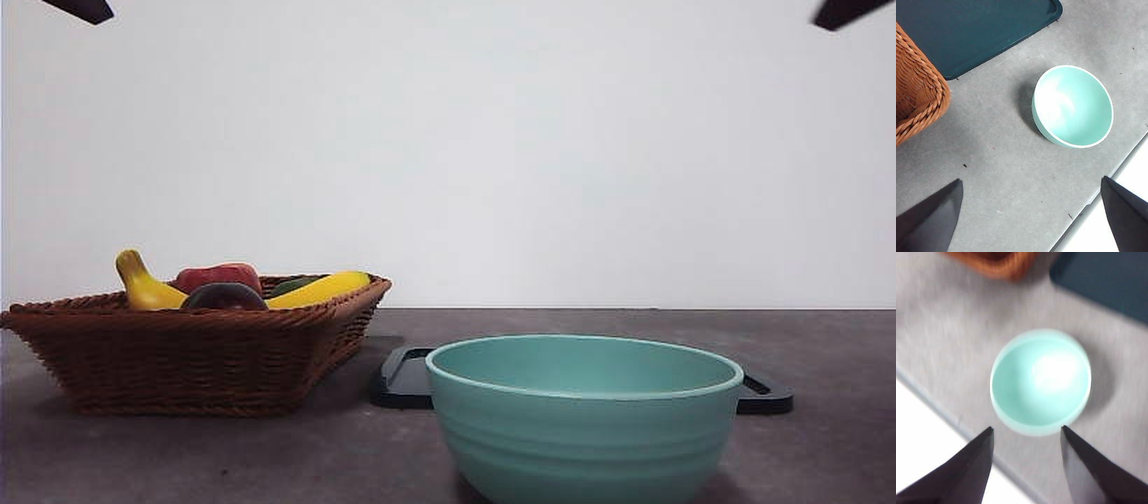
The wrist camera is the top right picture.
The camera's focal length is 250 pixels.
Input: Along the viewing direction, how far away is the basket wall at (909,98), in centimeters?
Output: 31.4 centimeters
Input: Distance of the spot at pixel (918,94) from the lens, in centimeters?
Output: 30.1 centimeters
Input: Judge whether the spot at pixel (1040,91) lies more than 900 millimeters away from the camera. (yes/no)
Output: No
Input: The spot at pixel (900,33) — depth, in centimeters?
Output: 28.2 centimeters
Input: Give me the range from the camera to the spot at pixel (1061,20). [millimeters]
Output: 444 millimeters
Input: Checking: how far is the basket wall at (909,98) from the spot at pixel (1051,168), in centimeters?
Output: 20.9 centimeters
